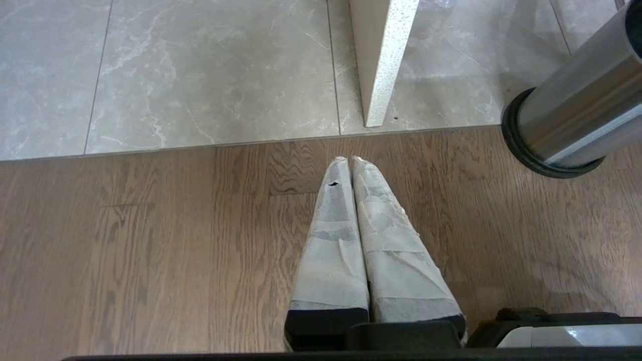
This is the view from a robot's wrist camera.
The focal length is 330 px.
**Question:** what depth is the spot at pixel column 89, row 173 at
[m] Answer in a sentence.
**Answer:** The spot at pixel column 89, row 173 appears at a camera distance of 0.755 meters.

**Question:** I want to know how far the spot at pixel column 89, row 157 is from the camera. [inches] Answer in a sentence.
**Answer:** Measured from the camera, the spot at pixel column 89, row 157 is 30.2 inches away.

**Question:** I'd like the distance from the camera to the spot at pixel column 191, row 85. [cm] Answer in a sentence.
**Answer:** Along the camera's viewing axis, the spot at pixel column 191, row 85 is 82.9 centimeters out.

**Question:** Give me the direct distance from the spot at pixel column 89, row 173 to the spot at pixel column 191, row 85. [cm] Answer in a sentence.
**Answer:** The real-world distance between the spot at pixel column 89, row 173 and the spot at pixel column 191, row 85 is approximately 31.7 centimeters.

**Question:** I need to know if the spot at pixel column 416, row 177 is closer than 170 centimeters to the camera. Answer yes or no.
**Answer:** Yes

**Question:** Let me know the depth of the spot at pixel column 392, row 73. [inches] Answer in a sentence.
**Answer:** In camera coordinates, the spot at pixel column 392, row 73 has a depth of 23.1 inches.

